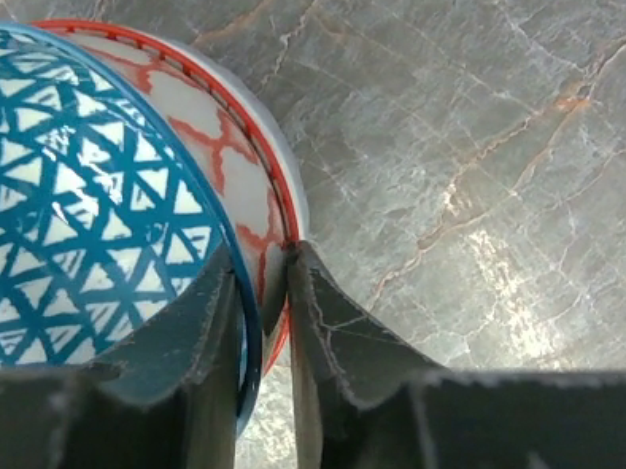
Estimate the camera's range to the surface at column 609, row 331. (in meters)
Maybe 0.226m.
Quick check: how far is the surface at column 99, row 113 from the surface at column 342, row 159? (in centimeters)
Around 9.0cm, point to point.
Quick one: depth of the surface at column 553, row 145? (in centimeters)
21.2cm from the camera.
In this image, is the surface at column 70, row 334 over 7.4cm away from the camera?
yes
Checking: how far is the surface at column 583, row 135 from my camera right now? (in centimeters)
Roughly 21.0cm.
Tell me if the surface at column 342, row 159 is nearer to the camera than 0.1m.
no
